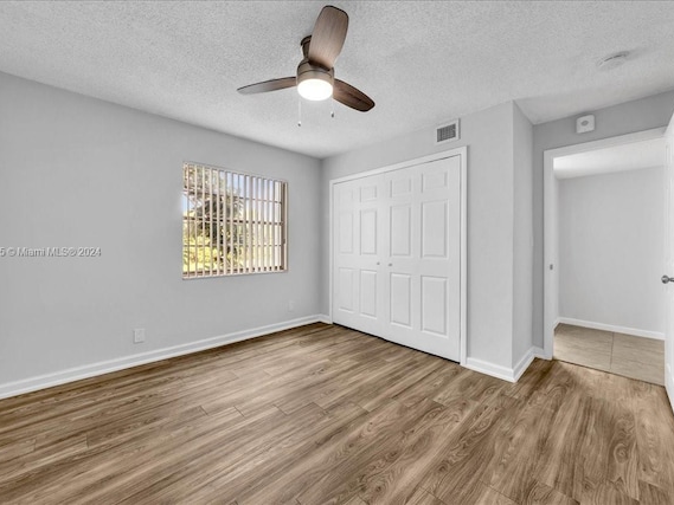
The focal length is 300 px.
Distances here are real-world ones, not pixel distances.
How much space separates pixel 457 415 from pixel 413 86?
259cm

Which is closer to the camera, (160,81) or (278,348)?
(160,81)

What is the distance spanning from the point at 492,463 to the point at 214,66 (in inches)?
125

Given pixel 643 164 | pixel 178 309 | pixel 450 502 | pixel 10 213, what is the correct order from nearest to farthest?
pixel 450 502 < pixel 10 213 < pixel 178 309 < pixel 643 164

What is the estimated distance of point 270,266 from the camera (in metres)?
4.14

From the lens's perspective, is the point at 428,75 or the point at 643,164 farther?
the point at 643,164

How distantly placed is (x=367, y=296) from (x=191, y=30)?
324 cm

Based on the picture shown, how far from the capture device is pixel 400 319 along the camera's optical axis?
363 cm

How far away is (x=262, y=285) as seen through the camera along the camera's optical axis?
13.0 feet

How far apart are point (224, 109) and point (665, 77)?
3.67m

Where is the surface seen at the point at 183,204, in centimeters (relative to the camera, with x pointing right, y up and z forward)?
(-171, 54, 324)

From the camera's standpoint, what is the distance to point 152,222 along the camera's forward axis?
2994 millimetres

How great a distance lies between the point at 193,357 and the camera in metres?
3.13

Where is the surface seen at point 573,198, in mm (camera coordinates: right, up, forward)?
(3593, 830, 4631)

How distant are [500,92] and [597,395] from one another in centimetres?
262

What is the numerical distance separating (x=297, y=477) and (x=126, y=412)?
1.42m

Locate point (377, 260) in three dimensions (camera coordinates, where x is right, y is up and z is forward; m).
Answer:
(0.52, -0.11, 3.90)

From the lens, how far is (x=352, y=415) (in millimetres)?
2129

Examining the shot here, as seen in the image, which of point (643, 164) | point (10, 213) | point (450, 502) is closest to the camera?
point (450, 502)

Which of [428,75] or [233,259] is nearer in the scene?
[428,75]

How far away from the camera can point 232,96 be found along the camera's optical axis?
8.65 feet

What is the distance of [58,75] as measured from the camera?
2282mm

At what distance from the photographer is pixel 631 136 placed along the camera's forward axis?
2713 millimetres
